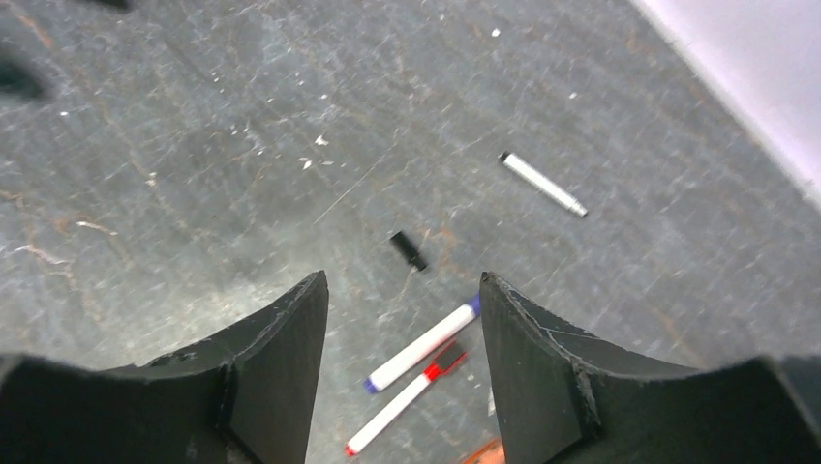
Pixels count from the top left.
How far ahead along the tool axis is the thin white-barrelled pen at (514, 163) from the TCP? roughly 19 centimeters
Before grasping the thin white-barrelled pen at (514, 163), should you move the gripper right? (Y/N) Y
